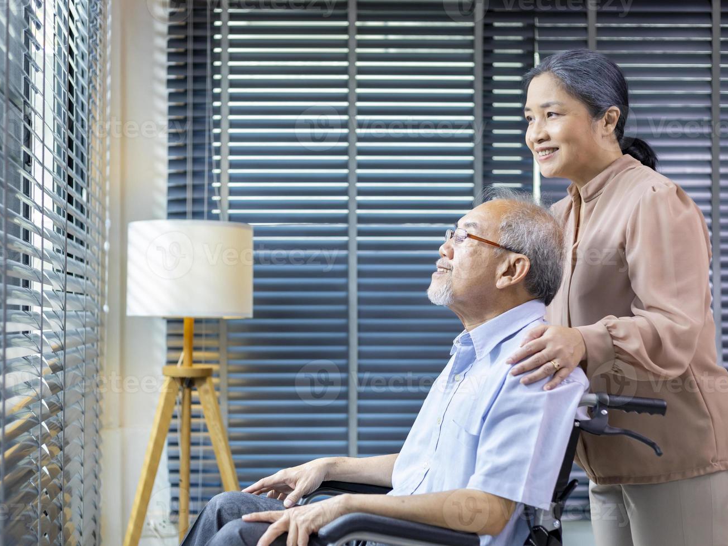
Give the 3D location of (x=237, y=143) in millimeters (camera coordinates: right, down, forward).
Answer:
(-595, -607, 3144)

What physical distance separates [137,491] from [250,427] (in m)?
0.64

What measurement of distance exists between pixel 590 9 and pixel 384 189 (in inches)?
51.7

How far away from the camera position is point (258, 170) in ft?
10.4

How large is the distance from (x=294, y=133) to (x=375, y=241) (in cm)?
63

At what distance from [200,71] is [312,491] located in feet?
7.02

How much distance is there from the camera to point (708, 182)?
3306 mm

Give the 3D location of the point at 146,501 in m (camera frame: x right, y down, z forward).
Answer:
(-0.84, 0.88, 2.58)

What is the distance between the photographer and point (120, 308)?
3.12 meters

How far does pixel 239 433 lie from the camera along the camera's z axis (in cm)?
308

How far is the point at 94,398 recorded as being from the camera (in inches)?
108

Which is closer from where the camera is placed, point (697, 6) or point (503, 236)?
point (503, 236)

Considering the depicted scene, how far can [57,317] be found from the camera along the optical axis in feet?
6.57

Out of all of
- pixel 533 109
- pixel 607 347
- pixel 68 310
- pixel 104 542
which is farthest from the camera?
pixel 104 542

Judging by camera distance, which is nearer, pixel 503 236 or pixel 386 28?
pixel 503 236

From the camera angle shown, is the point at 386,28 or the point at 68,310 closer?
the point at 68,310

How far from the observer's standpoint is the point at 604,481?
171 cm

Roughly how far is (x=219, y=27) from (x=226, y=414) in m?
1.81

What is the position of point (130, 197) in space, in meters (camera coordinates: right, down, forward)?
(-1.10, -0.35, 3.15)

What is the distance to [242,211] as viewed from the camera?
312 cm

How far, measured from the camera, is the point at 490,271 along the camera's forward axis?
5.66 ft

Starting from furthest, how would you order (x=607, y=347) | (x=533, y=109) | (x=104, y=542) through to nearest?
(x=104, y=542)
(x=533, y=109)
(x=607, y=347)

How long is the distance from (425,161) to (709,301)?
5.87 feet
